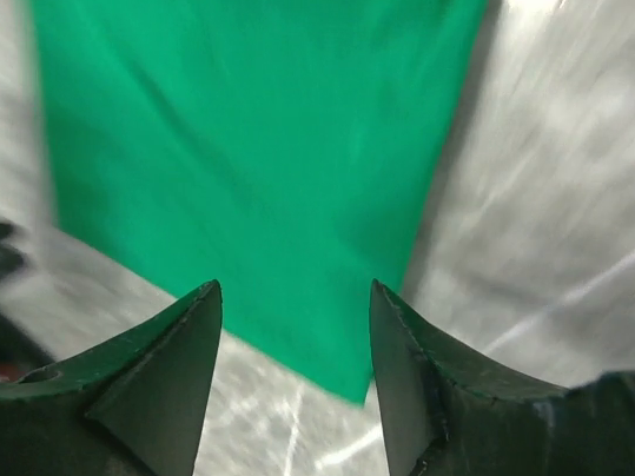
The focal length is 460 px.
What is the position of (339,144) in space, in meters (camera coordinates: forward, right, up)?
(0.177, 0.008, 0.036)

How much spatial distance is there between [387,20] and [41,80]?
0.228 meters

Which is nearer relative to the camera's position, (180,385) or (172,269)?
(180,385)

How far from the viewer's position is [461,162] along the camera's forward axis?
15.9cm

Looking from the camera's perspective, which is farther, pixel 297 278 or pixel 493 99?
pixel 297 278

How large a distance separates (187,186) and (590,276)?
0.575 feet

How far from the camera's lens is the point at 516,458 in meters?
0.050

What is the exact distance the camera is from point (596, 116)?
13.4 centimetres

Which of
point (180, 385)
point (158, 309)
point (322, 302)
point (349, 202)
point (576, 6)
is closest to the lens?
point (180, 385)

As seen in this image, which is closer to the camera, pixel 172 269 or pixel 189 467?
pixel 189 467

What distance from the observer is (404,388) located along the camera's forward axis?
91 mm

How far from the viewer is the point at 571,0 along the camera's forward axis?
0.422ft

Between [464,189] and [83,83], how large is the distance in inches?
8.49

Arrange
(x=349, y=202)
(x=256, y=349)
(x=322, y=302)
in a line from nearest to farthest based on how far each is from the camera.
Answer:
1. (x=349, y=202)
2. (x=322, y=302)
3. (x=256, y=349)

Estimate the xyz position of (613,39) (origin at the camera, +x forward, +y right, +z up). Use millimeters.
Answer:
(126, 81, 54)

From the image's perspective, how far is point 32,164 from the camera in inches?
12.58

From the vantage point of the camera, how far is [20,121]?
12.22 inches

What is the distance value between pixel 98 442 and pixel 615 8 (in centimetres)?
15.5

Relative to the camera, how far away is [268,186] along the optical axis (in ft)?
0.663

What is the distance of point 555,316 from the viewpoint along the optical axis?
15.7 cm

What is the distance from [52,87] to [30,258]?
161 mm

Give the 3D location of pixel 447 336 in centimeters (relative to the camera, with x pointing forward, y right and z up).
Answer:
(9.9, 2.8, -2.1)

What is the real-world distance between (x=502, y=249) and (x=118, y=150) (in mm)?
203
